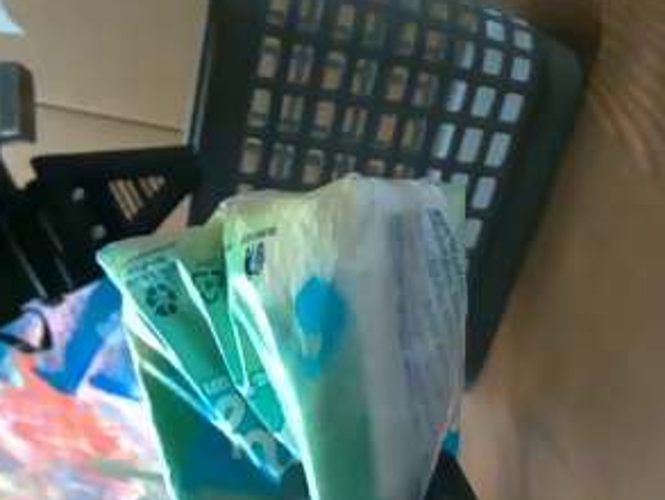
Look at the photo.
### Please tell me the depth of pixel (x=618, y=53) as seen from the camera. I need it in centimeters.
50.2 centimeters

### What's the depth to pixel (x=53, y=94)? I need it in centimeters.
93.7 centimeters

### Looking at this photo, what's the depth of pixel (x=69, y=494)? I need it in centimeters.
132.3 centimeters

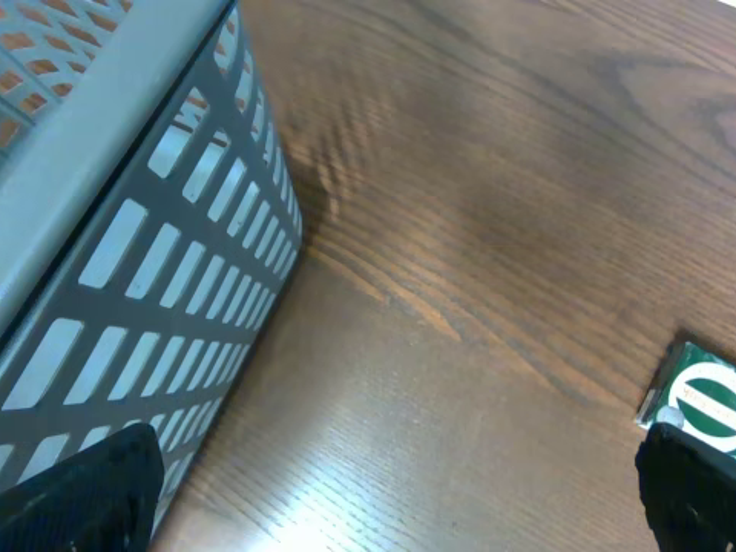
### Please tell me the depth of pixel (x=712, y=54) as seen from the camera. I need it in centimeters.
38.5 centimeters

### What's the depth to pixel (x=626, y=327)? I need it in centimeters.
34.8 centimeters

### Looking at this photo, what's the depth of pixel (x=387, y=236)? I need it in centimeters.
38.3 centimeters

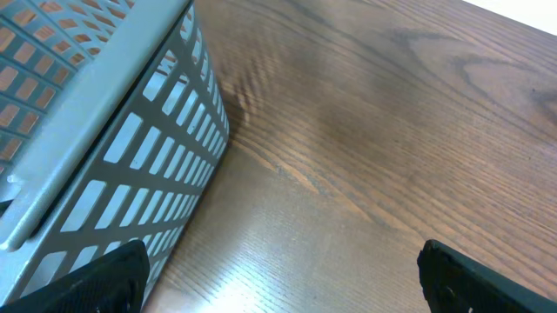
### Please tell me the depth of pixel (x=223, y=163) as seen from the camera. I need it in centimeters.
38.0 centimeters

### What's the depth to pixel (x=124, y=176)? I need it in centimeters.
15.4 centimeters

### Looking at this photo, what's the depth of pixel (x=157, y=49)? I need it in centimeters.
11.9 centimeters

